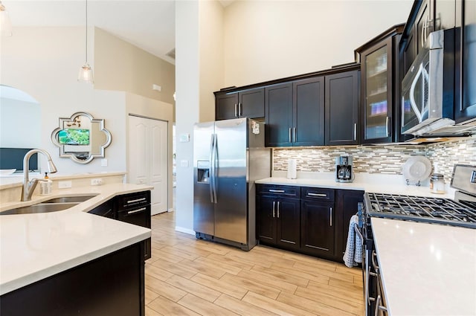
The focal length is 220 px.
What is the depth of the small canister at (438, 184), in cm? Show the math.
Edges: (437, 173), (437, 193)
True size ~ 19.8 cm
Apparent size = 193 - 173 = 20 px
Distance = focal length * true size / apparent size = 220 * 19.8 / 20 = 217.8 cm
